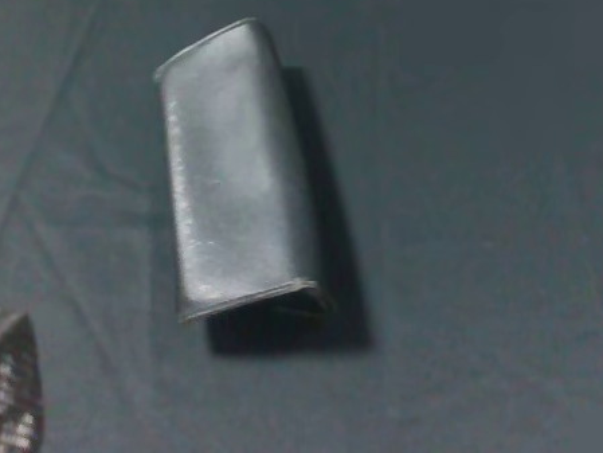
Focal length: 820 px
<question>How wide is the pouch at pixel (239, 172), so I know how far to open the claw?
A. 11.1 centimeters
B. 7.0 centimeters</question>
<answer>B. 7.0 centimeters</answer>
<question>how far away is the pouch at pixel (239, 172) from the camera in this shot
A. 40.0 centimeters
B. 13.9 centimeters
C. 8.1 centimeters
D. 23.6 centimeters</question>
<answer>A. 40.0 centimeters</answer>
